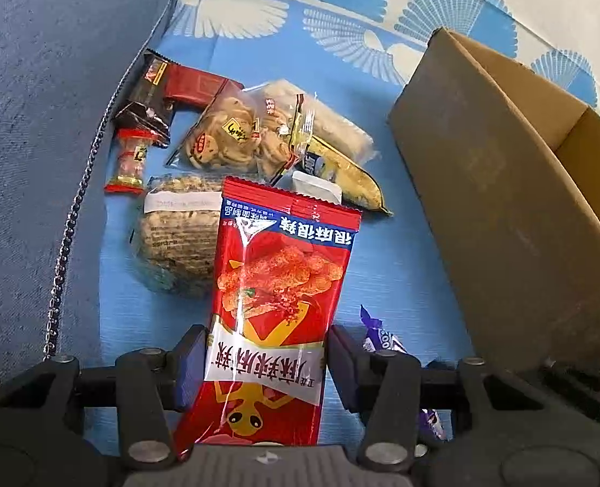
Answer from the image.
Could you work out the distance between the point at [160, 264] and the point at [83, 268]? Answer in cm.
4.3

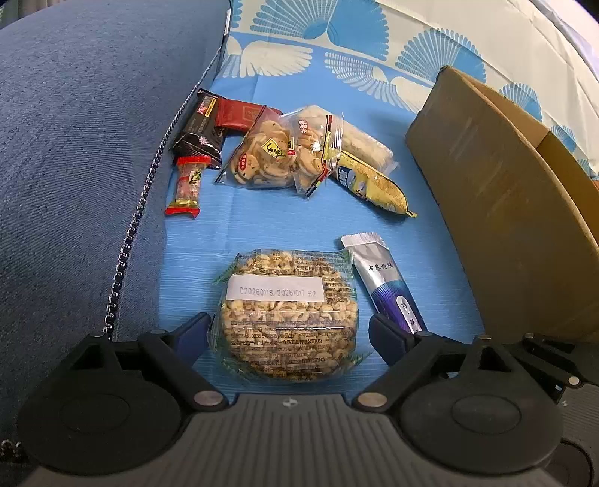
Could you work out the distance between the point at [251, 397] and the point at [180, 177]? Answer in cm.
20.3

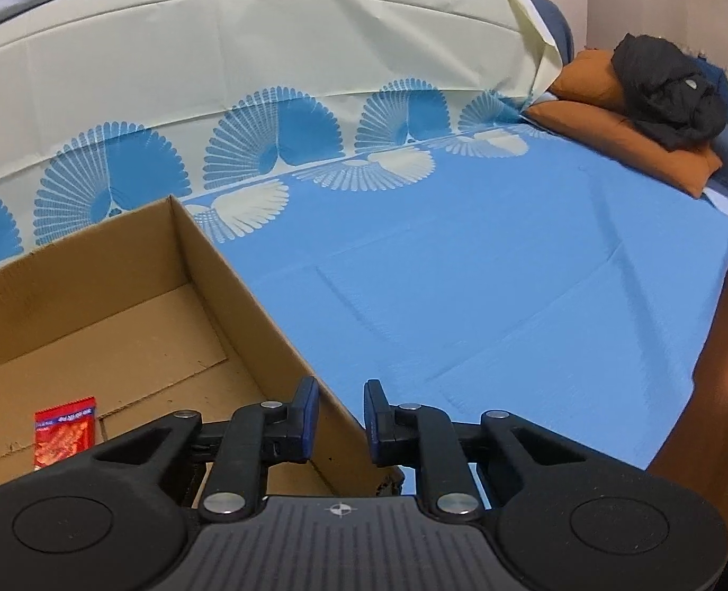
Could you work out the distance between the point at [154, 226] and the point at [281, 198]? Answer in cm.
28.1

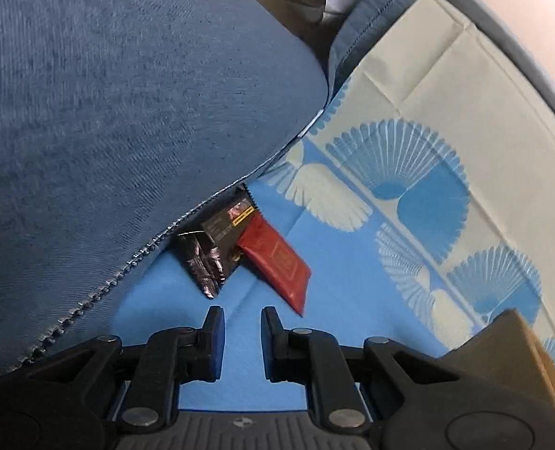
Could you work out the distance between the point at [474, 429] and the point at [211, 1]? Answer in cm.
15.1

